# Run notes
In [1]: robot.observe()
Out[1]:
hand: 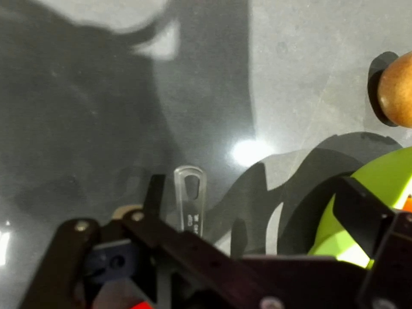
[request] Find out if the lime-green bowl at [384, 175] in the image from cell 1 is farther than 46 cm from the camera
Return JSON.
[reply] {"estimate": false}
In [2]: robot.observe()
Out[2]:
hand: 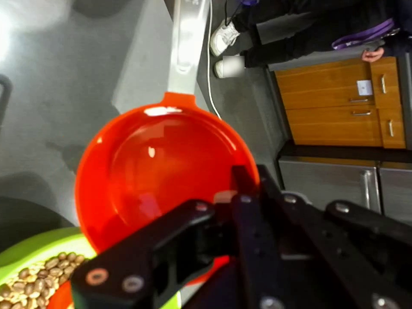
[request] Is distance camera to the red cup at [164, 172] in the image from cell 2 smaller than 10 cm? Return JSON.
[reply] {"estimate": false}
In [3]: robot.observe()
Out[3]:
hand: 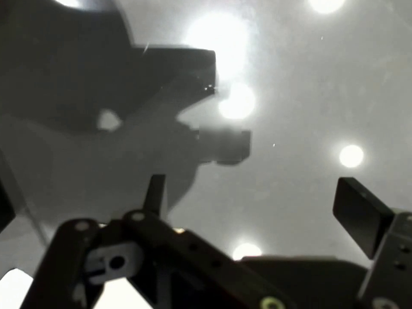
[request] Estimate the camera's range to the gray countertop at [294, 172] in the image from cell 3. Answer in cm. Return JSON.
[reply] {"estimate_cm": 39.6}
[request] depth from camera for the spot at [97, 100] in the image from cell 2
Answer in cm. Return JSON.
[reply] {"estimate_cm": 31.5}
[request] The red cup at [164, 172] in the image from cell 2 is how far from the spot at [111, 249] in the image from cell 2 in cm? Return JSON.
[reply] {"estimate_cm": 9.1}
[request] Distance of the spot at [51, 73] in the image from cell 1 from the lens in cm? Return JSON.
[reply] {"estimate_cm": 18.3}
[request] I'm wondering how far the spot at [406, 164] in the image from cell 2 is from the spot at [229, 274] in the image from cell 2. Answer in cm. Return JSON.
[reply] {"estimate_cm": 183.2}
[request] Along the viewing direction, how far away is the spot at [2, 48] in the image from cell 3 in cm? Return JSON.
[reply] {"estimate_cm": 32.1}
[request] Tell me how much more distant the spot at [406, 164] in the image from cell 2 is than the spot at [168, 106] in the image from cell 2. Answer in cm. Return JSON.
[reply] {"estimate_cm": 145.8}
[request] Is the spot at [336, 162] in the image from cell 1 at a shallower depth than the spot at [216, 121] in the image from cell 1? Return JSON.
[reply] {"estimate": false}
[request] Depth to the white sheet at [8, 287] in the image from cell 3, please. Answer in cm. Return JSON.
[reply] {"estimate_cm": 40.5}
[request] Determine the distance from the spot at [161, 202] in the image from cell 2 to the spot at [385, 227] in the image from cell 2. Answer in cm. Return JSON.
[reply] {"estimate_cm": 11.8}
